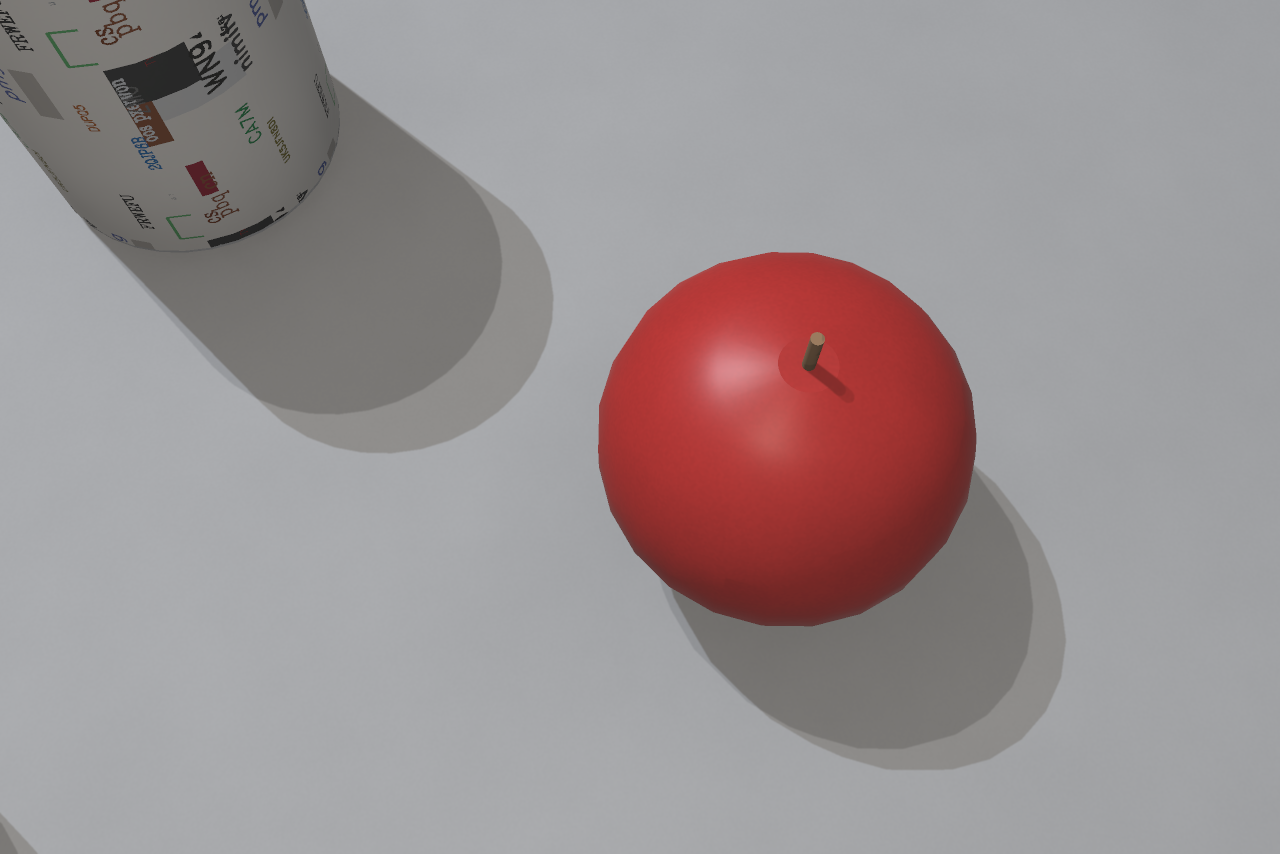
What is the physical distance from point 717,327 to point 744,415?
0.019 m

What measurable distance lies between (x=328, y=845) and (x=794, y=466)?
12.7 centimetres

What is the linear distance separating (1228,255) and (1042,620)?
113mm

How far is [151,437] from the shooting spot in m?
0.277

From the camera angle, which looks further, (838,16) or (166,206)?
(838,16)

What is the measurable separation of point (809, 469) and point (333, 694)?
120 mm

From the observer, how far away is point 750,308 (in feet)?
0.705

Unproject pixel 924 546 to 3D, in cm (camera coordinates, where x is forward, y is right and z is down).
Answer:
(21.8, 5.3, 2.2)

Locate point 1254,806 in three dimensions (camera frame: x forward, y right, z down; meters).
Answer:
(0.248, 0.131, 0.081)

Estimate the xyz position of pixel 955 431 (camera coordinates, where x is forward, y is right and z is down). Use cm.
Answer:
(21.7, 5.8, 0.1)

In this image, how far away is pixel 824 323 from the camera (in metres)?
0.212

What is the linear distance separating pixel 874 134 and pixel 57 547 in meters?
0.227

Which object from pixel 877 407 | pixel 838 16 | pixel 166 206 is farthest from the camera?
pixel 838 16

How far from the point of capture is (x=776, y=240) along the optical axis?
30.0 centimetres

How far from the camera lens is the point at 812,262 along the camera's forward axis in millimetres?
225

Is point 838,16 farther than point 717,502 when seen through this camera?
Yes

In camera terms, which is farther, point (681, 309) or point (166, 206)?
point (166, 206)

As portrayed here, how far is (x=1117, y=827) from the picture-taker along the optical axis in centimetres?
24.6

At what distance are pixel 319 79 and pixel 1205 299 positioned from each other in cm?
22.8

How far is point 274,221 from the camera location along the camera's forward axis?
0.294m

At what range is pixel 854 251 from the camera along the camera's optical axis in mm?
299

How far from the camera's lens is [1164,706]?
25.6cm

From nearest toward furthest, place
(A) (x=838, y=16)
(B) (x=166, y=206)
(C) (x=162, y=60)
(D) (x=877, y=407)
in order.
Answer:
(D) (x=877, y=407), (C) (x=162, y=60), (B) (x=166, y=206), (A) (x=838, y=16)
